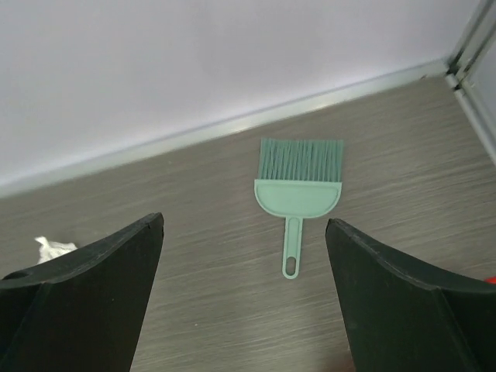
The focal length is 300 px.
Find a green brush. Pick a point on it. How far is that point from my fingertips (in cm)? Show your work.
Where the fingertips would meet: pixel (243, 222), depth ≈ 14.9 cm
Green brush: pixel (298, 182), depth ≈ 41.8 cm
Forward = object depth − fingertip depth = 41.8 − 14.9 = 26.9 cm
Right of the fingertips ≈ 7.1 cm
Down from the fingertips ≈ -2.2 cm
Total distance = √(forward² + right² + down²) = √(26.9² + 7.1² + (-2.2)²) = 27.9 cm
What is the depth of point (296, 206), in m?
0.41
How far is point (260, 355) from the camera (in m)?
0.36
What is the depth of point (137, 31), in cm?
33.1
